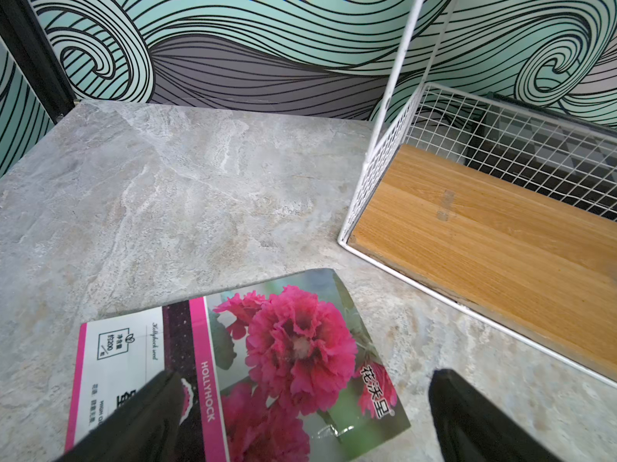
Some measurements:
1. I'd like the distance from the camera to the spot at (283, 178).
28.8 centimeters.
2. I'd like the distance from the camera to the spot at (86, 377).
14.8 centimeters.
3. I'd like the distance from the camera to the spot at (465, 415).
7.5 centimeters.
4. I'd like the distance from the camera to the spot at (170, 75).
36.6 centimeters.
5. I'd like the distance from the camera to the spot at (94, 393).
14.4 centimeters.
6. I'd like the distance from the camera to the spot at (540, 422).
16.2 centimeters.
